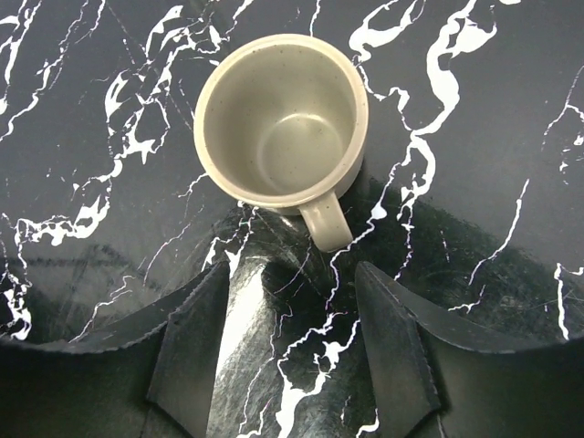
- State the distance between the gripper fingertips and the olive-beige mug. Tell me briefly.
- Measured from the fingertips, the olive-beige mug is 75 millimetres away.
